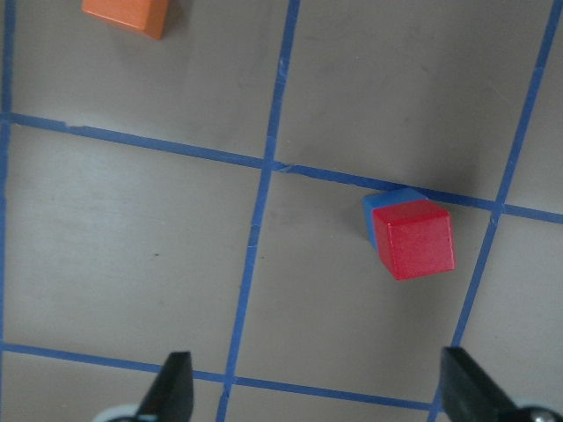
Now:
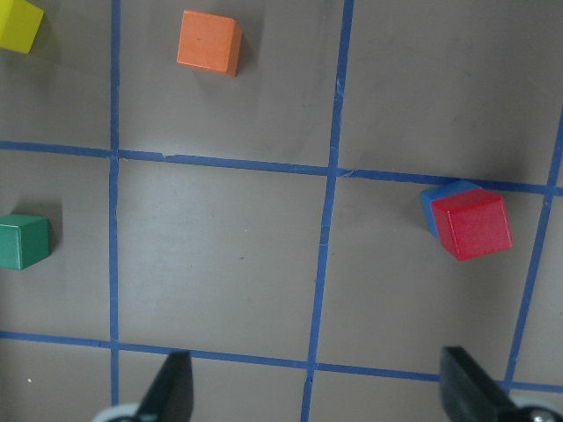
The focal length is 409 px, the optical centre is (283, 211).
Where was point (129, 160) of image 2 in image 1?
[24, 127]
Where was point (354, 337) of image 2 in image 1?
[279, 350]
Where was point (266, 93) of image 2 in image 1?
[197, 65]
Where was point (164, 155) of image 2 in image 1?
[68, 125]
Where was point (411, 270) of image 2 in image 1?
[346, 281]
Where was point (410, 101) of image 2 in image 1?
[360, 93]
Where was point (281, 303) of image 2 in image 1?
[198, 309]
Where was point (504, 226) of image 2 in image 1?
[448, 245]
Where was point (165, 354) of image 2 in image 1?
[59, 359]
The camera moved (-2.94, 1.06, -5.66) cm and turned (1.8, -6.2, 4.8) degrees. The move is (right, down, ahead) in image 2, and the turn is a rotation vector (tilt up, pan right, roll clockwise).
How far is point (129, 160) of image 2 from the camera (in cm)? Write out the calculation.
Same point in image 1: (24, 127)
Lens distortion: small
With the camera's turn undone = (24, 127) rotated by (-1.8, 6.2, -4.8) degrees = (78, 164)
Shift in x = 78 - 129 = -51 px
Pixels from centre = 78 - 283 = -205 px
Depth = (focal length * move right - pixels from centre * move ahead) / shift = (409 * (-2.94) - (-205) * (-5.66)) / (-51) = (-1202.46 - 1160.3) / (-51) = -2362.76 / (-51) = 46.3 cm
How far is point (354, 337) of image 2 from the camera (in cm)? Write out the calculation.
Same point in image 1: (279, 350)
Lens distortion: small
With the camera's turn undone = (279, 350) rotated by (-1.8, 6.2, -4.8) degrees = (336, 363)
Shift in y = 363 - 337 = 26 px
Pixels from centre = 363 - 211 = 152 px
Depth = (focal length * move down - pixels from centre * move ahead) / shift = (409 * 1.06 - 152 * (-5.66)) / 26 = (433.54 - (-860.32)) / 26 = 1293.86 / 26 = 49.8 cm
